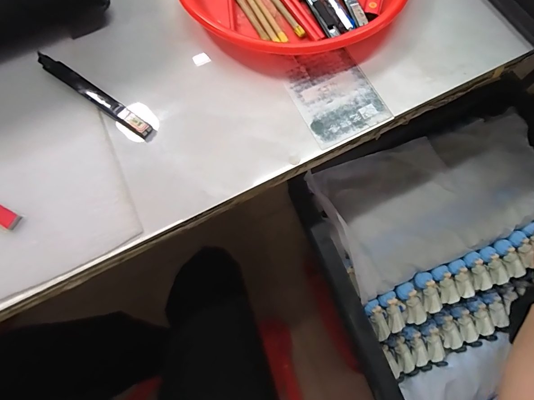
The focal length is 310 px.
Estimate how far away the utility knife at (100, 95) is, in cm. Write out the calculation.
Edges: (37, 54), (151, 135)
Actual span across the view ≈ 13.4 cm
Span in pixels = √((151 - 37)² + (135 - 54)²) = 140 px
Depth = focal length · actual span / span in pixels = 310 · 13.4 / 140 = 29.7 cm
